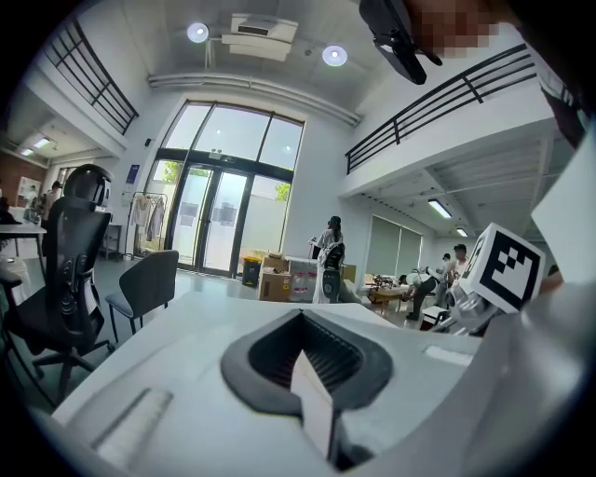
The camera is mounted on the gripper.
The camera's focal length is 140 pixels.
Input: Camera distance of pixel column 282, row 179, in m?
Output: 3.124 m
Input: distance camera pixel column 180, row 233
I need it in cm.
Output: 249.5 cm
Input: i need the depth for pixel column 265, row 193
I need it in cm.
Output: 305.5 cm
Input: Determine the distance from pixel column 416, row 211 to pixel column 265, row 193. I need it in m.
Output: 4.365 m
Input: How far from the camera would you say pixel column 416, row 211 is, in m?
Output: 3.542 m
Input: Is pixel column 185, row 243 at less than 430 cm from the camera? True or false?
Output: true
